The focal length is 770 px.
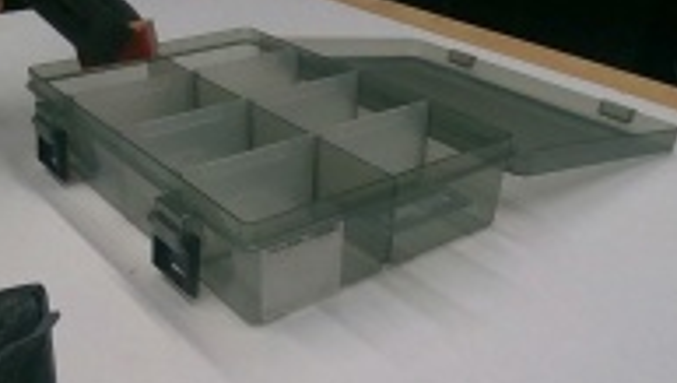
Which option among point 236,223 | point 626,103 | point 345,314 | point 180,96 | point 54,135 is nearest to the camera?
point 236,223

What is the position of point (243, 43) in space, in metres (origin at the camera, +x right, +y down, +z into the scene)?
(-0.053, -0.081, 0.433)

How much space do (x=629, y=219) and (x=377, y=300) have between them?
0.434 ft

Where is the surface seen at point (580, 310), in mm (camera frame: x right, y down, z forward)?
(88, 43, 276)

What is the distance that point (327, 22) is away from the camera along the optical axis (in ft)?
1.97

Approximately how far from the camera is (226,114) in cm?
33.3

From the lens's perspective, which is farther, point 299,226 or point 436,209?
point 436,209

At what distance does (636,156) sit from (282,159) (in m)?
0.20

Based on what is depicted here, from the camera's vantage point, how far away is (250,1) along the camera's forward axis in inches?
25.38

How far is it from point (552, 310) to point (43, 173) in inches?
9.32

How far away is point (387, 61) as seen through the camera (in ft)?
1.67

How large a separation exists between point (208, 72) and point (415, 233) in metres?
0.15

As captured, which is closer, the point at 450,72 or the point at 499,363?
the point at 499,363

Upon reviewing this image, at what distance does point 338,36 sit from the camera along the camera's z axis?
56.9cm

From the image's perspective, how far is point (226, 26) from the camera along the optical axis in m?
0.58

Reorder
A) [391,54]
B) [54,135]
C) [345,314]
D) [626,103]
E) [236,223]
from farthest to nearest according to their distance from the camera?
1. [391,54]
2. [626,103]
3. [54,135]
4. [345,314]
5. [236,223]

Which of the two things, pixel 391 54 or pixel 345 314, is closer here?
pixel 345 314

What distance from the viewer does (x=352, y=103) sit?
378 mm

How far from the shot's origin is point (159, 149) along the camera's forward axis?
32.1 centimetres

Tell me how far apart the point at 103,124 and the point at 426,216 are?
0.439 ft

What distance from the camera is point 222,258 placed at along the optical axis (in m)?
0.26

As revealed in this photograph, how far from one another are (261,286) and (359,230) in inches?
1.73

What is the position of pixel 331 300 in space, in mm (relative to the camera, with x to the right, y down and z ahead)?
(-3, 40, 276)
